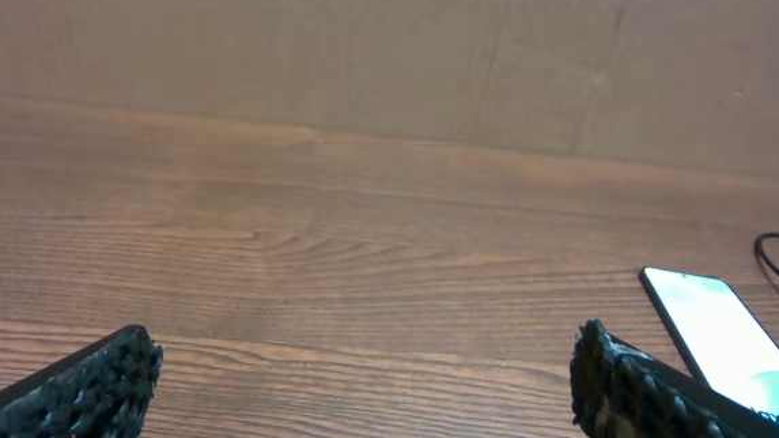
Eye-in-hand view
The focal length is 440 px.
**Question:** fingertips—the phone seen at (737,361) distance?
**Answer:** 35.8 centimeters

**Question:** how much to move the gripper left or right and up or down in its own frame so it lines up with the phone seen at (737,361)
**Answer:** right by 26.6 centimeters, down by 17.6 centimeters

